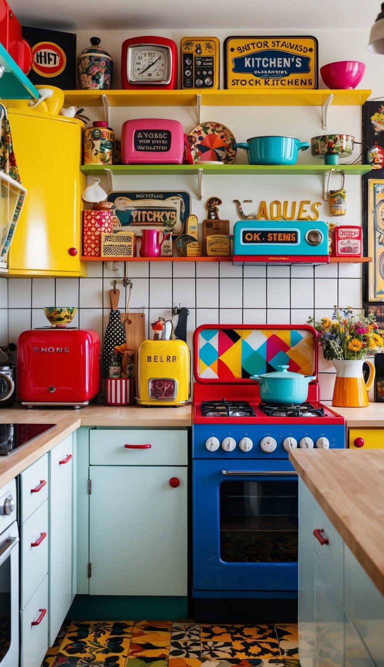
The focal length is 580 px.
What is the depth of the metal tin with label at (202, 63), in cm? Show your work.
Endpoints: (199, 37), (199, 89)
Physical size ≈ 26.2 cm
Apparent size = 89 − 37 = 52 px
Depth = focal length × physical size / apparent size = 580 × 26.2 / 52 = 292.2 cm
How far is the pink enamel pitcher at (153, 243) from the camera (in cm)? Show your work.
Endpoints: (141, 233), (171, 233)
Physical size ≈ 14.6 cm
Apparent size = 171 − 141 = 30 px
Depth = focal length × physical size / apparent size = 580 × 14.6 / 30 = 282.3 cm
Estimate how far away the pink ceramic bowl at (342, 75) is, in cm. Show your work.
Endpoints: (319, 74), (364, 74)
Physical size ≈ 21.4 cm
Apparent size = 364 − 319 = 45 px
Depth = focal length × physical size / apparent size = 580 × 21.4 / 45 = 275.8 cm
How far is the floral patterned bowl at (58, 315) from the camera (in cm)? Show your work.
Endpoints: (43, 312), (76, 312)
Physical size ≈ 15.4 cm
Apparent size = 76 − 43 = 33 px
Depth = focal length × physical size / apparent size = 580 × 15.4 / 33 = 270.7 cm
